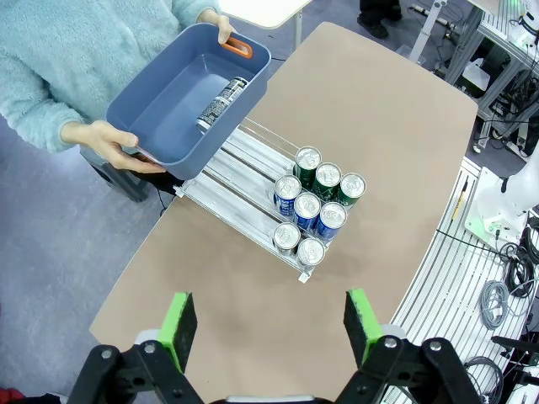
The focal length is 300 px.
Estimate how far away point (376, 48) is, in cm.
86.1
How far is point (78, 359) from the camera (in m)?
1.379
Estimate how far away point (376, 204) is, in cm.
71.0
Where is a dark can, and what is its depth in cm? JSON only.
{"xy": [328, 172], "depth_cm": 58.4}
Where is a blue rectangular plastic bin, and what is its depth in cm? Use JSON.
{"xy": [160, 105], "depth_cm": 56.4}
